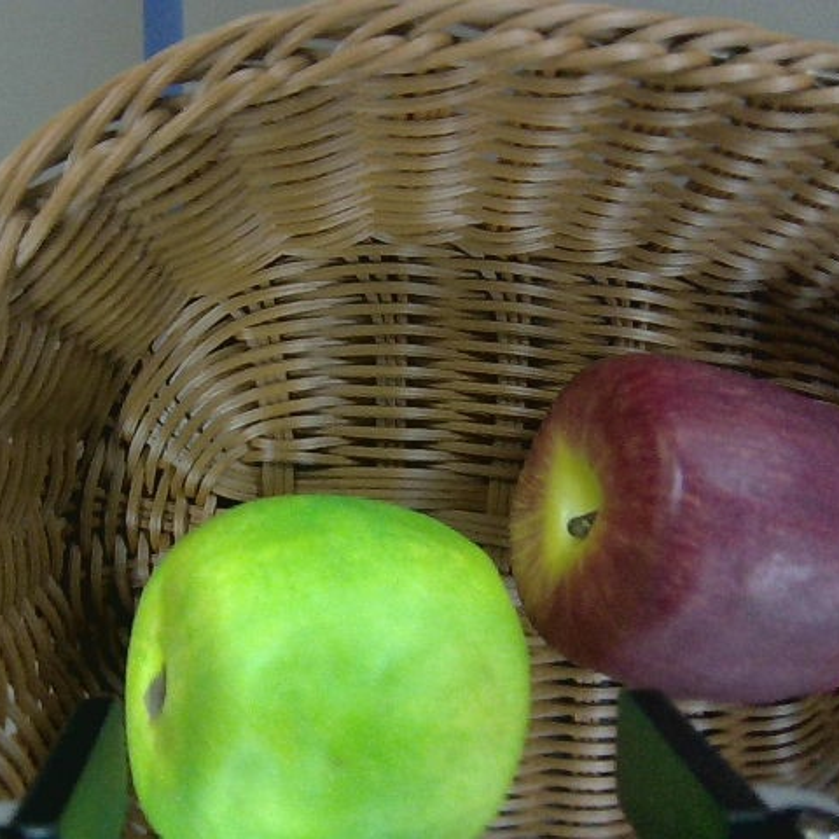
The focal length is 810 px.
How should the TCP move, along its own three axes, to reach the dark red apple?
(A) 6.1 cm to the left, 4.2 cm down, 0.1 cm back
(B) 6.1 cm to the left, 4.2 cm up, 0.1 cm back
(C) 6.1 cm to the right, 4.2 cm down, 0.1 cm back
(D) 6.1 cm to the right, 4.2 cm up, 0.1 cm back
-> (D)
